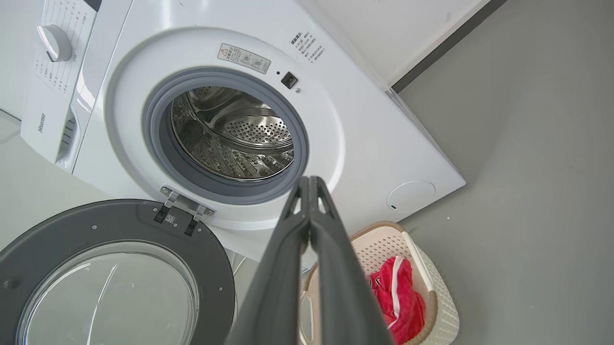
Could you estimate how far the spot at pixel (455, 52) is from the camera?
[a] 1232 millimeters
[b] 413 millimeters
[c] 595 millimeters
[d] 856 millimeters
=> d
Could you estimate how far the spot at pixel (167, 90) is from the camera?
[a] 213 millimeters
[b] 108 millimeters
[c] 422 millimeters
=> c
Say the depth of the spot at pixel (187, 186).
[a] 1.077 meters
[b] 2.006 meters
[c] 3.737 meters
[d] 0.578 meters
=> d
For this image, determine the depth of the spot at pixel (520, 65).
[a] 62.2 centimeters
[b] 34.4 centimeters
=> a
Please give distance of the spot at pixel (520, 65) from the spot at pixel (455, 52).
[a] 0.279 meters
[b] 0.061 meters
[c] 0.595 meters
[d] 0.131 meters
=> a
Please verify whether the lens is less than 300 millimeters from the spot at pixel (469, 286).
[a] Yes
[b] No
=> b
